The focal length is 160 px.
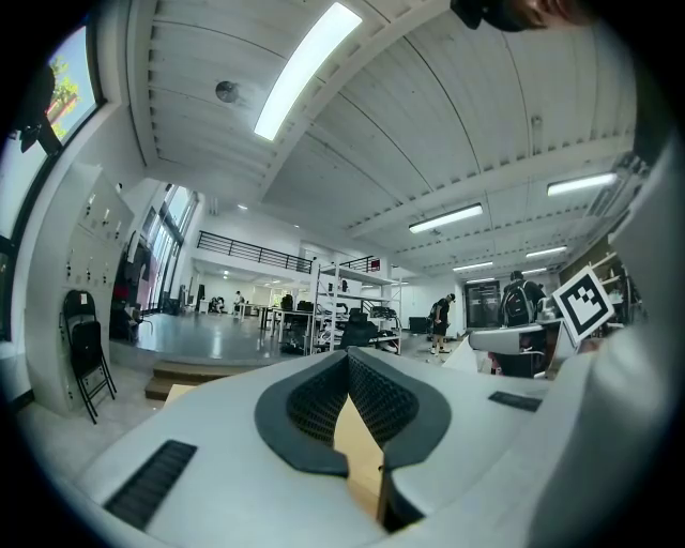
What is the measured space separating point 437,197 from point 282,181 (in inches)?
88.43

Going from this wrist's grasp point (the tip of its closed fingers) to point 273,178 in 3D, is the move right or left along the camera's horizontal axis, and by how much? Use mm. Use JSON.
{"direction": "left", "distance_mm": 877}

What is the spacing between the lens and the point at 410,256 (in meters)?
4.591

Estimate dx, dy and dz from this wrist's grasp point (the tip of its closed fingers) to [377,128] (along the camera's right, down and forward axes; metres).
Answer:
(0.329, -1.486, 1.164)

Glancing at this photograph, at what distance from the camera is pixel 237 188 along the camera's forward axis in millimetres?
2001

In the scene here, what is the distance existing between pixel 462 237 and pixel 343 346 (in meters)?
3.442

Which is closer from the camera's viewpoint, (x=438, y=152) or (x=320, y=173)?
(x=438, y=152)

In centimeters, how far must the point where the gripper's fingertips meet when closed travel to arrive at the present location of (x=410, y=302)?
594.4

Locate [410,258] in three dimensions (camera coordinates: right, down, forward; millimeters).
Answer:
(2060, -453, 4744)

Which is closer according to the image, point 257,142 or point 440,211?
point 257,142

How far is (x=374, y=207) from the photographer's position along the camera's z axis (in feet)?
8.469

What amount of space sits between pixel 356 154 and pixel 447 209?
1758 millimetres

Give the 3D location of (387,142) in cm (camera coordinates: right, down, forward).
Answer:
(47.5, -138.9, 141.8)

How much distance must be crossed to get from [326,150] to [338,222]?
1.604 metres

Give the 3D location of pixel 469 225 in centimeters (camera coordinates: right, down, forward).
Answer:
(252.5, -96.3, 270.1)

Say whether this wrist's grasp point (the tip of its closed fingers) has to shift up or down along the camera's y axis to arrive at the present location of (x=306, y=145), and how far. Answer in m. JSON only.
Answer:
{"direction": "up", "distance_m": 1.485}

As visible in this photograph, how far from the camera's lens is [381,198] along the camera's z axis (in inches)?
92.57

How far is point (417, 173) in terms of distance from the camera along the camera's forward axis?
1780 mm

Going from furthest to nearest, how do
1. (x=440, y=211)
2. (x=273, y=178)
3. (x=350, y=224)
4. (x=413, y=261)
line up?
(x=413, y=261), (x=350, y=224), (x=440, y=211), (x=273, y=178)

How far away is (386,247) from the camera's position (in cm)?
417.4

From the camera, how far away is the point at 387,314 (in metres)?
3.269

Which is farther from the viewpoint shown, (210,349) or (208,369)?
(210,349)

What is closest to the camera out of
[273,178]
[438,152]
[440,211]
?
[438,152]

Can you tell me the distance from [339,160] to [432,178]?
1.233m

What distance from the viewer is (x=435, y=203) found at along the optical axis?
2.072 metres

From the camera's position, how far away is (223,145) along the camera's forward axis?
1.363 m

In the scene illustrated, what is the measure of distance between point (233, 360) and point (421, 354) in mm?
3963
